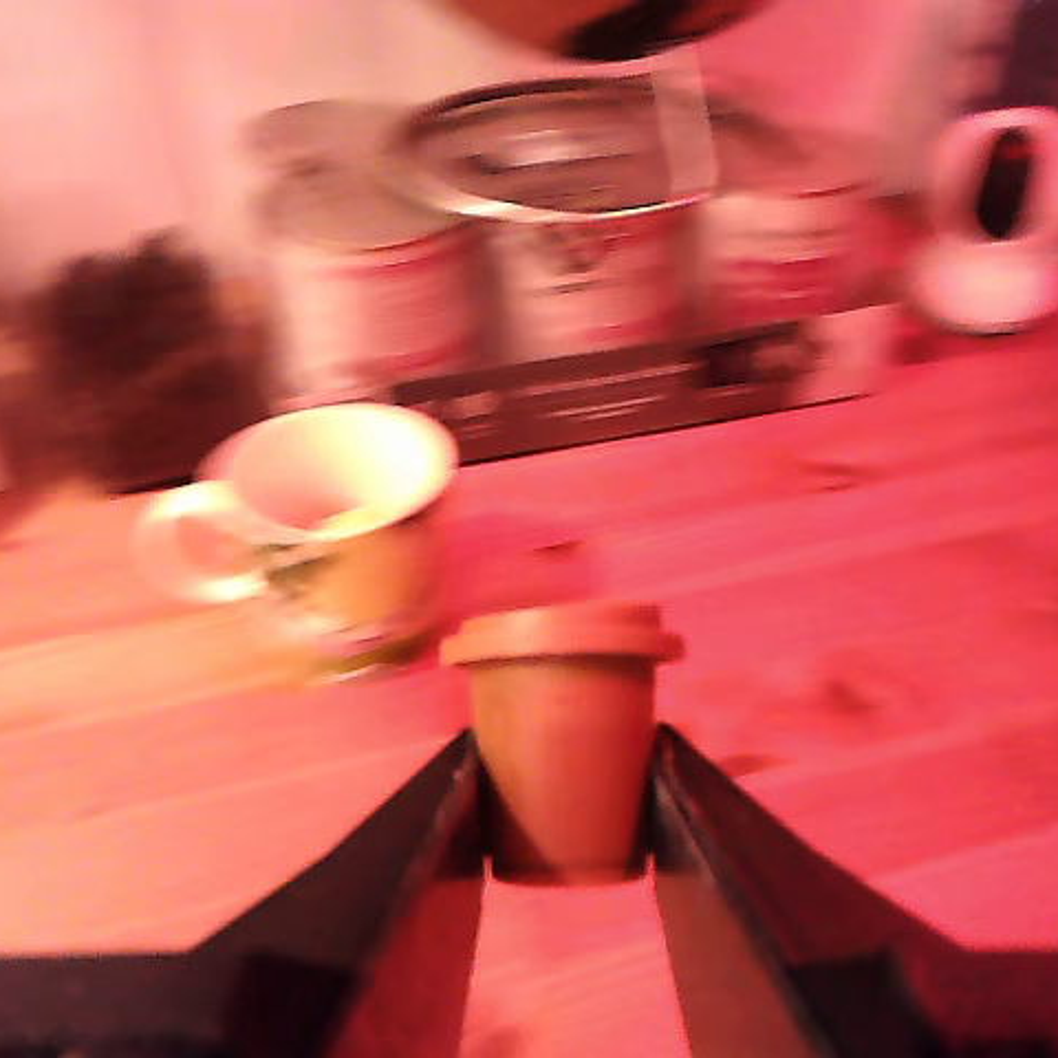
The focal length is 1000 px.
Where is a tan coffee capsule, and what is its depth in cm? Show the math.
Location: (563, 673)
Edges: (562, 607), (562, 882)
Size in pixels = 882 - 607 = 275 px
Physical size ~ 3.1 cm
Distance from the camera = focal length * physical size / size in pixels = 1000 * 3.1 / 275 = 11.3 cm
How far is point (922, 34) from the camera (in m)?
0.62
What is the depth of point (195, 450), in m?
0.50
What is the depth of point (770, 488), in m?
0.48
